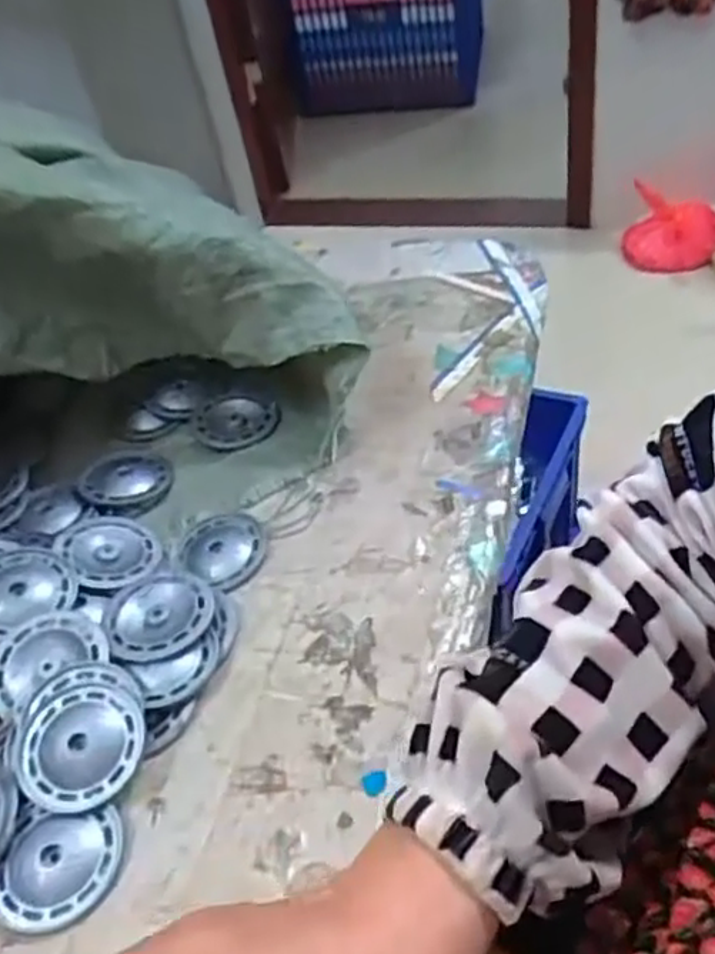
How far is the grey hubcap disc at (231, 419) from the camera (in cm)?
56.2
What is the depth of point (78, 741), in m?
0.38
